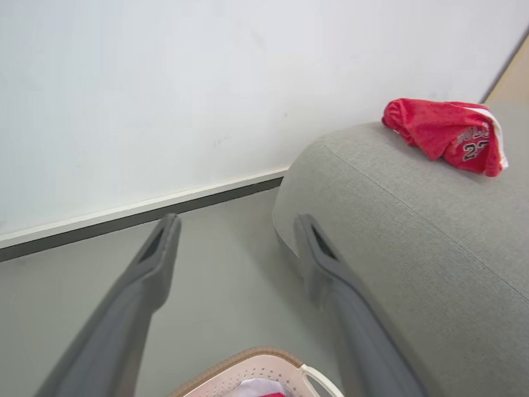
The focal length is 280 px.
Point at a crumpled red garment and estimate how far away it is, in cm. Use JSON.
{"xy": [450, 134], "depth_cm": 41.1}
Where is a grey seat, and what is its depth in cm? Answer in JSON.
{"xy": [438, 257], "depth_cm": 36.7}
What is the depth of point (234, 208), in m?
0.843
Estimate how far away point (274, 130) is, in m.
0.784
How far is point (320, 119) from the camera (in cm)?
84.7
